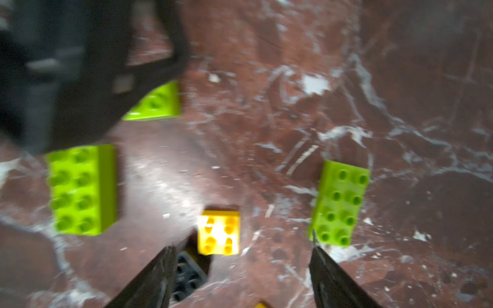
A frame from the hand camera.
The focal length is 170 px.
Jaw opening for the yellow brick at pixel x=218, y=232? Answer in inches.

~1.4 inches

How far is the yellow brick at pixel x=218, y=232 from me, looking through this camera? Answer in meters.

~0.141 meters

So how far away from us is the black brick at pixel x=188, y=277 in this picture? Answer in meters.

~0.136 meters

